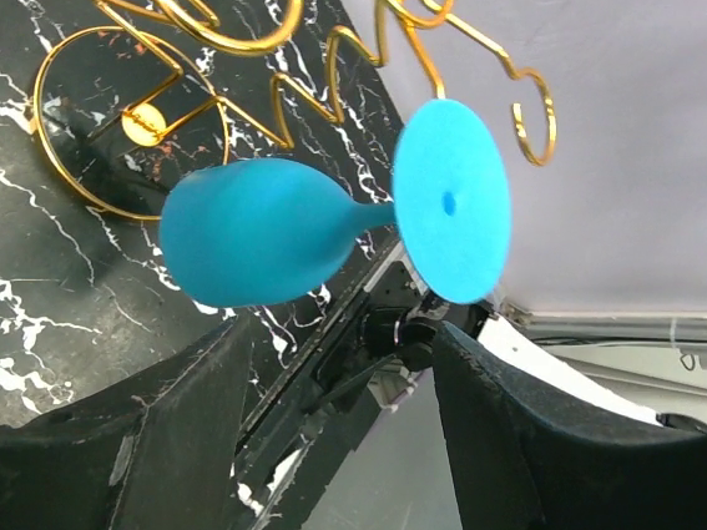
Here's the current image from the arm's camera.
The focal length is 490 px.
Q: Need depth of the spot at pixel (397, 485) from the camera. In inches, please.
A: 24.1 inches.
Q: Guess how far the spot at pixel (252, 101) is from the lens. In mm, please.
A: 492 millimeters.
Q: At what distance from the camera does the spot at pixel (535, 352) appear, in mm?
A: 478 millimeters.
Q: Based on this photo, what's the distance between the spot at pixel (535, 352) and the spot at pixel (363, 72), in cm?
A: 39.3 centimeters.
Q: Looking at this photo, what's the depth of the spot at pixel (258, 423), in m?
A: 0.473 meters.
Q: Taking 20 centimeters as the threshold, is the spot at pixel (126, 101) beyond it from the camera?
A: Yes.
